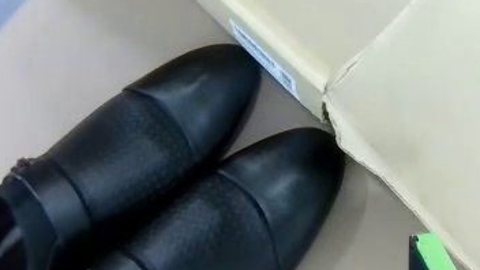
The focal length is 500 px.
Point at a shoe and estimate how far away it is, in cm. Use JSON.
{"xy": [72, 202], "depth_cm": 27.6}
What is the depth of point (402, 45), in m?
0.220
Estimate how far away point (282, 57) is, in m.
0.233
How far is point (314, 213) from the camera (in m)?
0.301
